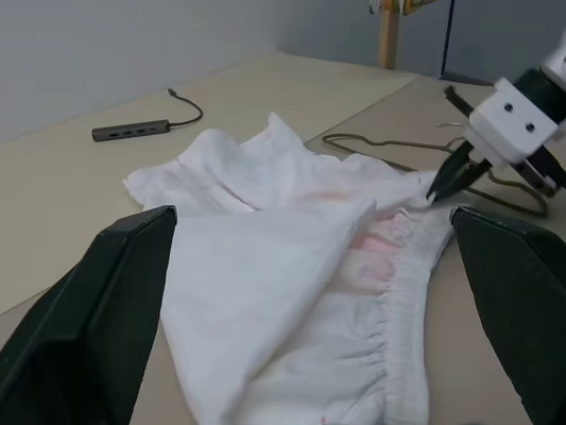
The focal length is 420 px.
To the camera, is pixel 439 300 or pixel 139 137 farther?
pixel 139 137

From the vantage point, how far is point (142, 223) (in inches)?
3.24

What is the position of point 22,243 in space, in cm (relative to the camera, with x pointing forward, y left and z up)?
(41.8, 26.7, -3.2)

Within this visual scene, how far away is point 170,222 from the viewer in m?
0.097

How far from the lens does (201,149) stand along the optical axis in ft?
1.660

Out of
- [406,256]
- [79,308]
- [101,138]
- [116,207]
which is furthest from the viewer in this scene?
[101,138]

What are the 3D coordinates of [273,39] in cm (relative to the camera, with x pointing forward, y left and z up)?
(94.9, 2.2, 40.1)

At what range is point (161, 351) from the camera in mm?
286

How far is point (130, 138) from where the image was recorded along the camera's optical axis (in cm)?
62.3

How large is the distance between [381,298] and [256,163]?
25.3 cm

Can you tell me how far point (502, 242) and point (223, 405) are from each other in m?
0.207

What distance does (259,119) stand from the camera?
656 mm

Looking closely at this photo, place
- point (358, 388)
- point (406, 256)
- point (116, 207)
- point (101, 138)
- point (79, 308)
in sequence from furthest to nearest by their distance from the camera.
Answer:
point (101, 138)
point (116, 207)
point (406, 256)
point (358, 388)
point (79, 308)

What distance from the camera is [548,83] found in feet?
1.037

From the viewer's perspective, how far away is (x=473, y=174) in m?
0.375

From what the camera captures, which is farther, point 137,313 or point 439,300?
point 439,300

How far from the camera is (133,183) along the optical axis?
1.584 feet

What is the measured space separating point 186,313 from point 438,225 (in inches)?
9.05

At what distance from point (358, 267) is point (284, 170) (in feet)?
0.561

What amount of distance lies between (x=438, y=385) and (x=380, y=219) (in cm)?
16.7

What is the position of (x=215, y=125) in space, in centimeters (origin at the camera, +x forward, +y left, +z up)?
(64.5, 10.6, 13.6)

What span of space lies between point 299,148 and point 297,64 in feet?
1.536

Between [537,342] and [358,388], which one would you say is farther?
[358,388]
